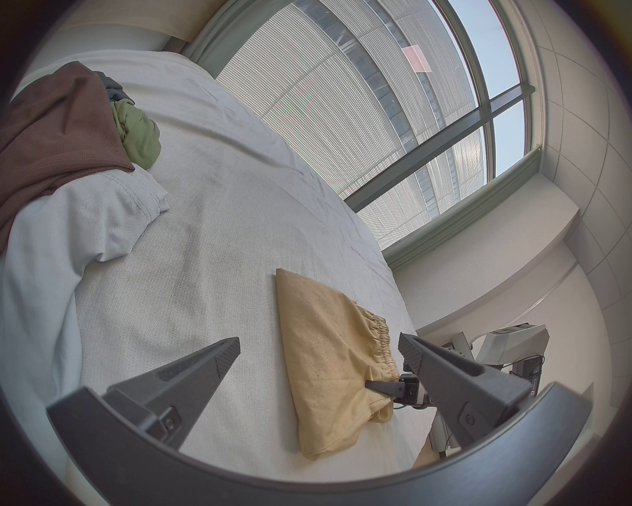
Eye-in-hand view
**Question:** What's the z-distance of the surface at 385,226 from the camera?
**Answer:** About 164.3 cm from the camera.

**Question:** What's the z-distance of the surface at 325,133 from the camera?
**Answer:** About 99.0 cm from the camera.

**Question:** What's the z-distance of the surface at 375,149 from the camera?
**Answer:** About 112.0 cm from the camera.

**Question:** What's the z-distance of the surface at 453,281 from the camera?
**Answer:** About 154.9 cm from the camera.

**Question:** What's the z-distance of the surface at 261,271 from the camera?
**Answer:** About 24.8 cm from the camera.

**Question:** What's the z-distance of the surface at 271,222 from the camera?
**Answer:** About 33.4 cm from the camera.

